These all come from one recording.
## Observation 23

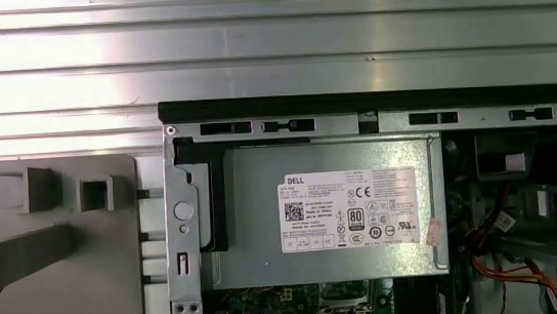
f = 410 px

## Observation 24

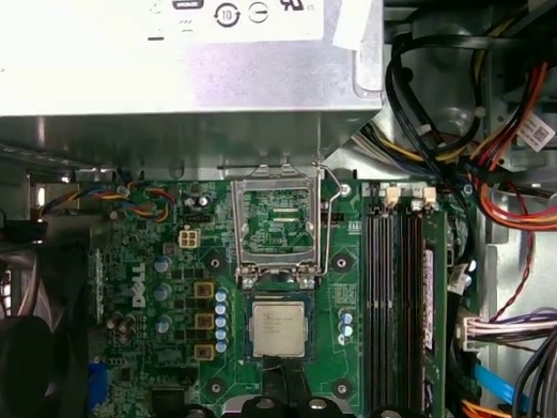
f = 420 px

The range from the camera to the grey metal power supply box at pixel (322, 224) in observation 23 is 8.8 in.
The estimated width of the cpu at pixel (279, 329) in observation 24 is 1.3 in.
